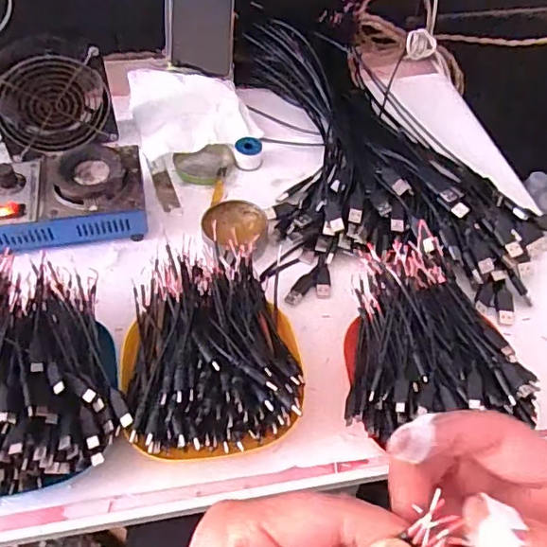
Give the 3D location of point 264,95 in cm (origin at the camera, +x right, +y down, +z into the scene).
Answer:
(-1.1, -22.0, 68.1)

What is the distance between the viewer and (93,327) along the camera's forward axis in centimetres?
43.2

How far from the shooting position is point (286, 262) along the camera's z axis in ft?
1.77

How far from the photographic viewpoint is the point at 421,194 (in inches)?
21.20

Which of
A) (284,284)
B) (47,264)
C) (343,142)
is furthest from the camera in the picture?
(343,142)

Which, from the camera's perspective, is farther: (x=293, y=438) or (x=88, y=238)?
(x=88, y=238)

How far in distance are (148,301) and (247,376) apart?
126 mm

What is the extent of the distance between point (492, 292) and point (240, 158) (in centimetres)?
30.3

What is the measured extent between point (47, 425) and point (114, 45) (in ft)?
1.81

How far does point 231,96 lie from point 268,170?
115 mm

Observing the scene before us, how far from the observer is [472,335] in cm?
40.7

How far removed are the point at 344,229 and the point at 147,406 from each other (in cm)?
24.8

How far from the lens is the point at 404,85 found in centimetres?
70.2

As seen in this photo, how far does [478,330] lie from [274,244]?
0.21 meters

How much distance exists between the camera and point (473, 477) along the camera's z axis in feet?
0.74

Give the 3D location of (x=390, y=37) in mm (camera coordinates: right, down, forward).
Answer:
(158, -320, 748)

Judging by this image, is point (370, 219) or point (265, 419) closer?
point (265, 419)

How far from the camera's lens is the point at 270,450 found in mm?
420

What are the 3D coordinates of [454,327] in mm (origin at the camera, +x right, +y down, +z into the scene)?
(135, 41, 413)

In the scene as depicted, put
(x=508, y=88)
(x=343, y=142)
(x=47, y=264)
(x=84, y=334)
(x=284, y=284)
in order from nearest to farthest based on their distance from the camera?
(x=84, y=334) → (x=47, y=264) → (x=284, y=284) → (x=343, y=142) → (x=508, y=88)

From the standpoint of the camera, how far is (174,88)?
66.9 centimetres

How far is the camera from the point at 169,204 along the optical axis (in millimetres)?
579

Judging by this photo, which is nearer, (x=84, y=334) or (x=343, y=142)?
(x=84, y=334)
